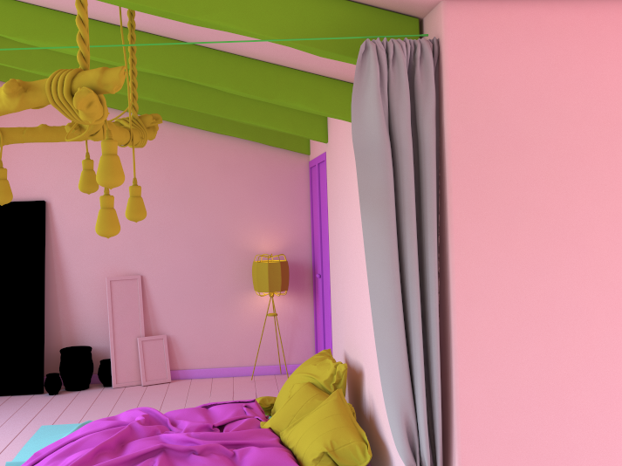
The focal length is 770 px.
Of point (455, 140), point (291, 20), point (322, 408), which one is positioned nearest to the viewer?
point (455, 140)

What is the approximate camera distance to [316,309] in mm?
9408

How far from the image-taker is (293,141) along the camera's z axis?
925cm

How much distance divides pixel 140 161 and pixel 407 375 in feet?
20.9

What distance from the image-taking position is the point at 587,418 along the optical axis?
3542 mm

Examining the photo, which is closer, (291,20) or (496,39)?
(496,39)

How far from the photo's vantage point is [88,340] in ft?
30.2

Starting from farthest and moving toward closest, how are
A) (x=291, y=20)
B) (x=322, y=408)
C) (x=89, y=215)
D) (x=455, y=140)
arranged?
(x=89, y=215), (x=322, y=408), (x=291, y=20), (x=455, y=140)

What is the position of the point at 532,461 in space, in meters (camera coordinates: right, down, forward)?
(0.99, 1.02, 3.52)

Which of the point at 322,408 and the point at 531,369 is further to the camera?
the point at 322,408

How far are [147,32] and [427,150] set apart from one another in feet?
9.60

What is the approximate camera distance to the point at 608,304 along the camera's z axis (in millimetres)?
3535

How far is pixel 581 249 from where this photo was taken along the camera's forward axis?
3.51 meters

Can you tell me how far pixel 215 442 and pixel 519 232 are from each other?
2881 mm

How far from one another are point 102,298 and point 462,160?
263 inches

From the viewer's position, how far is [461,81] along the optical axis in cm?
343

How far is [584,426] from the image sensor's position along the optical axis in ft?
11.6

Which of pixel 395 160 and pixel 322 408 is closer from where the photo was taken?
pixel 395 160

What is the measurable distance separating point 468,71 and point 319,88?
2385mm

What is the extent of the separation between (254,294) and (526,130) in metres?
6.28

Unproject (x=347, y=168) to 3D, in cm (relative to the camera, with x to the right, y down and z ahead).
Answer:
(30, -53, 637)

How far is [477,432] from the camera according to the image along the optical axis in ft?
11.5

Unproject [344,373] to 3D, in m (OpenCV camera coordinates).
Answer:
(0.25, 1.06, 5.93)
